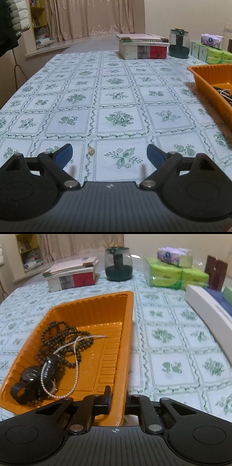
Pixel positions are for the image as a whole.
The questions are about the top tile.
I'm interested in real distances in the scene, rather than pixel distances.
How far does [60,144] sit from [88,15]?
2128 mm

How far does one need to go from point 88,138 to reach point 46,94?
223 mm

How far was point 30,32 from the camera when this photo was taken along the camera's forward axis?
47.12 inches

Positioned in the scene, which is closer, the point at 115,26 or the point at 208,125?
the point at 208,125

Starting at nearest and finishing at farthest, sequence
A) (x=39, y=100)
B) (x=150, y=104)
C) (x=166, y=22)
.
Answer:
(x=150, y=104)
(x=39, y=100)
(x=166, y=22)

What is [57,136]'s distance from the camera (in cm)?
21.7

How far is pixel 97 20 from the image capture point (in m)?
1.65

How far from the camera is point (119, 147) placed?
198 millimetres

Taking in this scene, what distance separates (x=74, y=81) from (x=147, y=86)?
22.2 centimetres

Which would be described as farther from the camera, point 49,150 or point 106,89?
point 106,89

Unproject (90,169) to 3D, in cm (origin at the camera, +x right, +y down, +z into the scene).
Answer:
(-3.4, 7.4, 17.0)

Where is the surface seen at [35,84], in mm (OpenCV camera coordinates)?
(-279, -109, 392)

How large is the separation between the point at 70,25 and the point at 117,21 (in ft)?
2.42

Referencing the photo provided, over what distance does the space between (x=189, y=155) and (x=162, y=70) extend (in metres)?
0.36

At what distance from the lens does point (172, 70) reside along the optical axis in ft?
1.45

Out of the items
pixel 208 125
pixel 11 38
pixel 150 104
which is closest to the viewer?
pixel 208 125

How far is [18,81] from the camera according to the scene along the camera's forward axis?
1262mm

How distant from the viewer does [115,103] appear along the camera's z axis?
0.945 feet

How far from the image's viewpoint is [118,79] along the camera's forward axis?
1.278ft

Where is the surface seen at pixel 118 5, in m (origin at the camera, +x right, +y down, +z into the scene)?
(0.067, -1.667, 1.494)

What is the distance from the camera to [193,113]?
0.829ft

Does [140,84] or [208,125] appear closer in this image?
[208,125]

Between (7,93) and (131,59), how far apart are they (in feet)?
4.78
